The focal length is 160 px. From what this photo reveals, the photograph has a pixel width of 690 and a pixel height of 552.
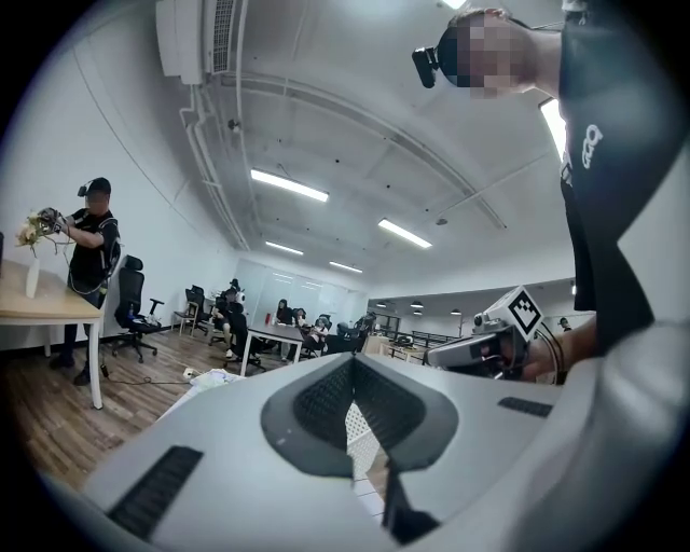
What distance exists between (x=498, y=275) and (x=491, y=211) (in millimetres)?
1251

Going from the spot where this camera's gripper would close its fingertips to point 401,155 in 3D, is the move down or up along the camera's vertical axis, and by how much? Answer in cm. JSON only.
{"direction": "up", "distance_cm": 193.2}

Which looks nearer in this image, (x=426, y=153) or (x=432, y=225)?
(x=426, y=153)

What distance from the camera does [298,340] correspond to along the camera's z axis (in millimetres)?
2185

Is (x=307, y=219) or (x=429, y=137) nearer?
(x=429, y=137)

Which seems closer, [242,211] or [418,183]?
[418,183]

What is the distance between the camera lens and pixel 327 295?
19.290 ft

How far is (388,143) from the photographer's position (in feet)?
6.576

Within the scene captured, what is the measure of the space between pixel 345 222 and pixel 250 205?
2.735 m

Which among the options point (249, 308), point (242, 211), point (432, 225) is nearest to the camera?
point (432, 225)

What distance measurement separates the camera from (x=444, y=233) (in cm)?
367.8

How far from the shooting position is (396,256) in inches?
228.83

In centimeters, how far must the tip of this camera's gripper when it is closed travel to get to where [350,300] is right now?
599.2

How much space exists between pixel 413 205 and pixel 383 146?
1.496 meters

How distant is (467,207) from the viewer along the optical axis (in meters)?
2.635

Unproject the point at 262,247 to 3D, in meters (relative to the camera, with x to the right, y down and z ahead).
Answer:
(-3.163, -1.036, 5.616)

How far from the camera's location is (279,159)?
2.545 m

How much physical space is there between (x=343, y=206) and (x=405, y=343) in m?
3.457

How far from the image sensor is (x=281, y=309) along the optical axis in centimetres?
391.2

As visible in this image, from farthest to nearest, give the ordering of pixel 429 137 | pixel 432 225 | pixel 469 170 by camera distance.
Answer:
1. pixel 432 225
2. pixel 469 170
3. pixel 429 137

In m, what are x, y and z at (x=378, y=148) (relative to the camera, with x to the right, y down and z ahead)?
(0.482, -1.959, 2.113)

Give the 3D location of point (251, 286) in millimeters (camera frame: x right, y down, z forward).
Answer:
(-3383, 391, 5265)

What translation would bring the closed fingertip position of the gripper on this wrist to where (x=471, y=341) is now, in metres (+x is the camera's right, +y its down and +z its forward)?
(0.166, 0.039, 0.077)

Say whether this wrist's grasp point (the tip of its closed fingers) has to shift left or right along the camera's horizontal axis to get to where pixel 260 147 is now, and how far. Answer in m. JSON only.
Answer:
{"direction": "left", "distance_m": 1.575}

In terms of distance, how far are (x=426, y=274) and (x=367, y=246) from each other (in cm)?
221.6

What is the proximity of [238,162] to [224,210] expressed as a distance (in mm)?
1094

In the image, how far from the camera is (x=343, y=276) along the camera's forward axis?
20.284 ft
